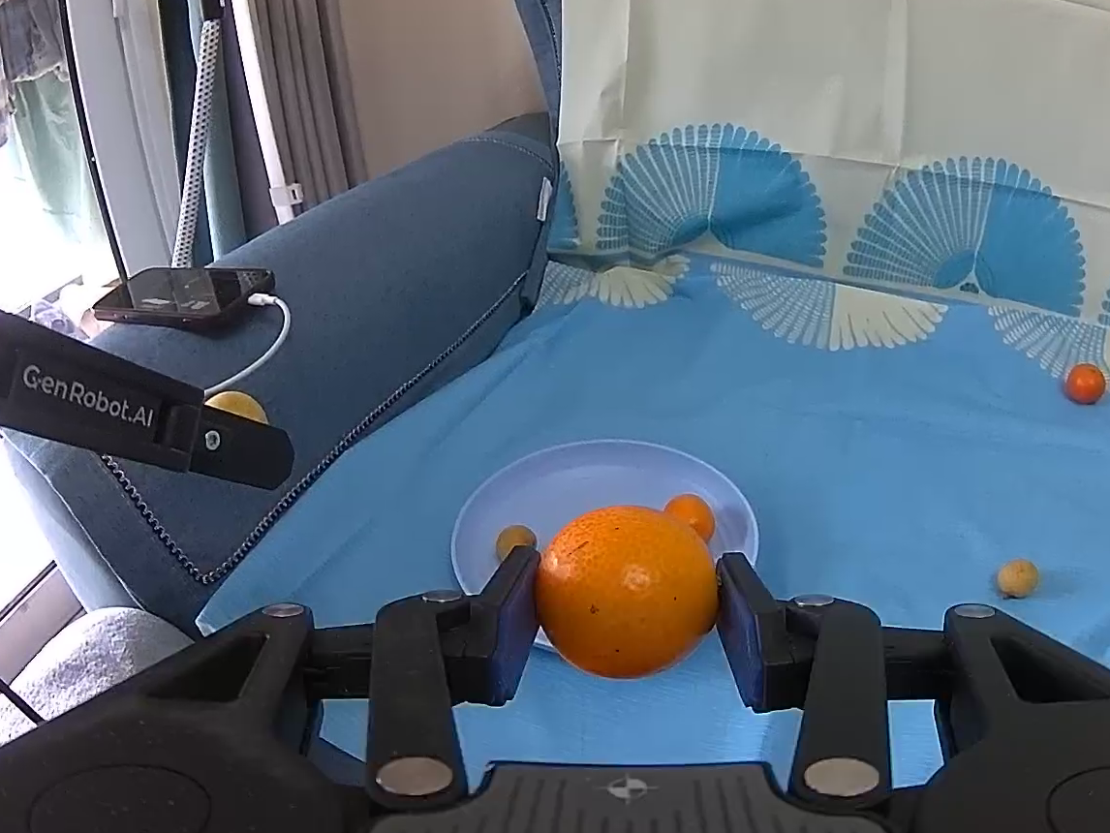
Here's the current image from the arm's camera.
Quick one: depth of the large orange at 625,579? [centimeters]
Looks like 11.6 centimeters.
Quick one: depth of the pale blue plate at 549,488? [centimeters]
It's roughly 51.4 centimeters from the lens.
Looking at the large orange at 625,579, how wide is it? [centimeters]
Around 3.1 centimeters across.
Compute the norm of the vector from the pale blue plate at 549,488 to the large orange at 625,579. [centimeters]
40.4 centimeters
